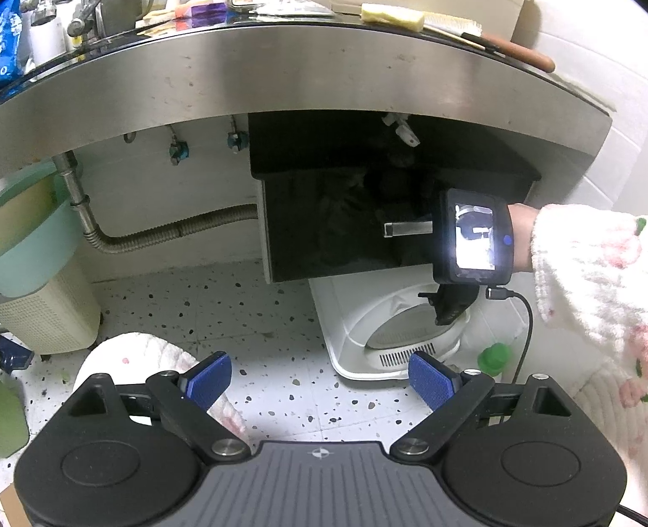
- Tell me: the spot at pixel (163, 145) or the speckled floor at (259, 317), which is nearer the camera?
- The spot at pixel (163, 145)
- depth of the steel tabletop at (280, 86)
- 21.3 cm
- Estimate the true distance between the speckled floor at (259, 317) and the steel tabletop at (280, 86).
- 79.1 cm
- Estimate the distance between the camera and the spot at pixel (115, 306).
- 90.9 cm
